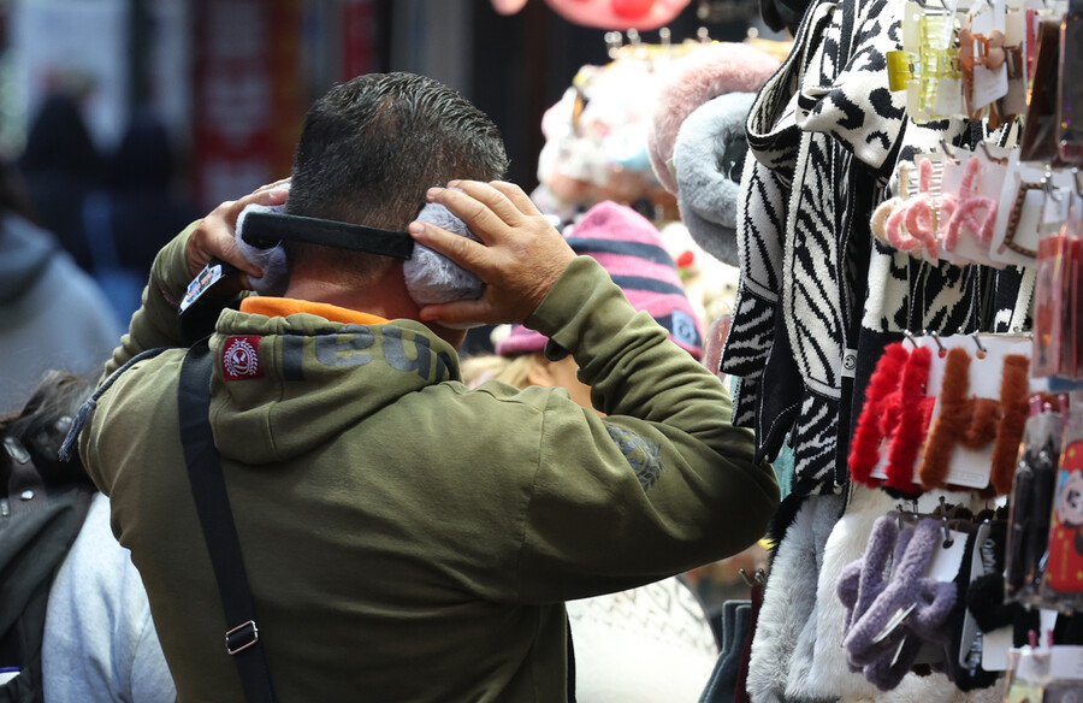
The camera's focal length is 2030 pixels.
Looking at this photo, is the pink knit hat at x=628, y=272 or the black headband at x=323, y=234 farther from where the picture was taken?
The pink knit hat.
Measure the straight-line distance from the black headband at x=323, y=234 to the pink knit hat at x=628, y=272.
33.1 in.
